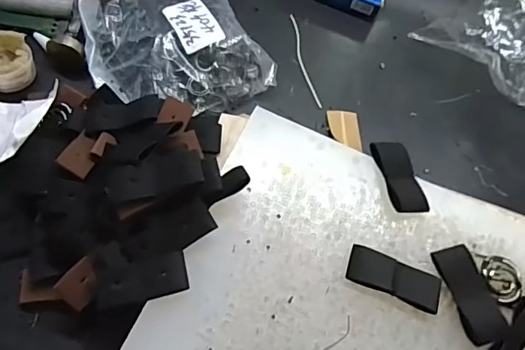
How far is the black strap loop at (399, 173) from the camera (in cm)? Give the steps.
Edge pixels: (384, 141), (415, 213)
Physical size ≈ 5.9 cm
Size in pixels = √((415 − 384)² + (213 − 141)²) = 78 px
Focal length ≈ 450 px
Depth = focal length × physical size ÷ size in pixels = 450 × 5.9 ÷ 78 = 34.0 cm
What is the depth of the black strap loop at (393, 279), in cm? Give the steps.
Edge pixels: (348, 259), (440, 297)
Physical size ≈ 6.8 cm
Size in pixels = √((440 − 348)² + (297 − 259)²) = 100 px
Depth = focal length × physical size ÷ size in pixels = 450 × 6.8 ÷ 100 = 30.6 cm
